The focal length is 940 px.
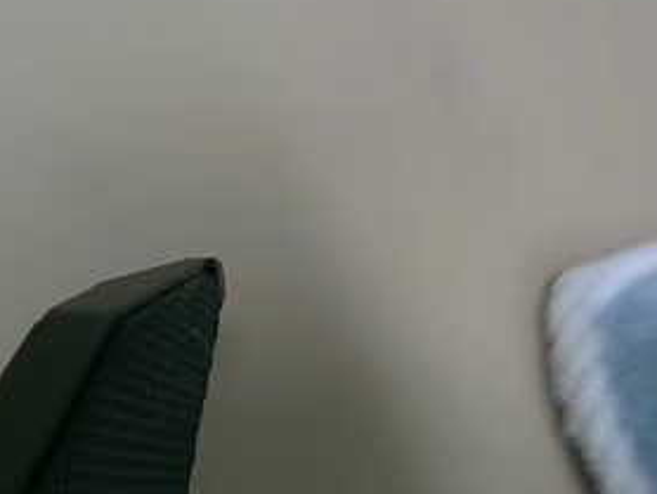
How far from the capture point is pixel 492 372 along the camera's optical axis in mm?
150

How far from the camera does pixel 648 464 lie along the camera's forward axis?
13.8cm

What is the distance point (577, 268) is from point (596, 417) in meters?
0.030

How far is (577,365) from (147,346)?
0.275 ft

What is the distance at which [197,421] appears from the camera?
9.8 centimetres

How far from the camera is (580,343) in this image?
0.148 meters

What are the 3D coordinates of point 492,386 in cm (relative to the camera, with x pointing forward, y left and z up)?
(14.9, -2.7, -2.2)

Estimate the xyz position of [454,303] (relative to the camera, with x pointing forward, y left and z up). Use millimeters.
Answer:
(156, -21, -9)

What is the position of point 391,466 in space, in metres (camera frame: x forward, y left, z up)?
(0.136, -0.009, -0.032)

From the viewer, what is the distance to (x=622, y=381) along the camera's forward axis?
145mm

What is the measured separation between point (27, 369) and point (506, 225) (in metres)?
0.111

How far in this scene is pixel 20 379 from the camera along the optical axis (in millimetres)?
73

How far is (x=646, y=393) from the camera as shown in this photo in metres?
0.144

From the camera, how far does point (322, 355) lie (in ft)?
0.470

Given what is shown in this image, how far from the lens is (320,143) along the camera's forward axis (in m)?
0.169

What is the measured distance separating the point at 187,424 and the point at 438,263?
0.243 feet
